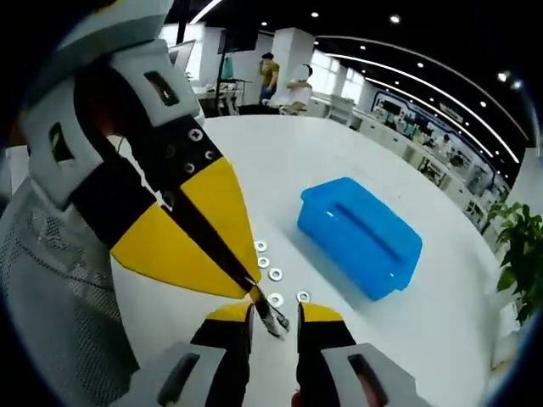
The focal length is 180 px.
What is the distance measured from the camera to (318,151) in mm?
493

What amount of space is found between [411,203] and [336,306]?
40.6cm

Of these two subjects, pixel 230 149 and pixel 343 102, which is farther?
pixel 343 102

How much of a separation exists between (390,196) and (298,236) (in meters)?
0.317

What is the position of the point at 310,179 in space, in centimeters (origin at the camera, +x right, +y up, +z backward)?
(7.4, 7.4, -35.9)

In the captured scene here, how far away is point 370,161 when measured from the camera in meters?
0.548

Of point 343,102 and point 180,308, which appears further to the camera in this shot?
point 343,102

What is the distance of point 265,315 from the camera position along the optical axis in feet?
0.293

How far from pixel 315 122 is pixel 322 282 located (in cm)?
84.3

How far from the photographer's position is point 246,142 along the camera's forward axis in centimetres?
44.6

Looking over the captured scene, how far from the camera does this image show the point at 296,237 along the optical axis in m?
0.237

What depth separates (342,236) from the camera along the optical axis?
19.4 centimetres

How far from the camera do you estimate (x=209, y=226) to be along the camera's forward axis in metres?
0.055

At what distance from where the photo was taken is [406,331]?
0.482ft

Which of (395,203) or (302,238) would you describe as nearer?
(302,238)

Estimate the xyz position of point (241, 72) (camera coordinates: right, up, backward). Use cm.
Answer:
(-65.1, 283.3, -266.8)

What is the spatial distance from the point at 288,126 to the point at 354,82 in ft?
19.436

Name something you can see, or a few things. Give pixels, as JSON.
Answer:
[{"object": "blue container", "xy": [361, 238]}]
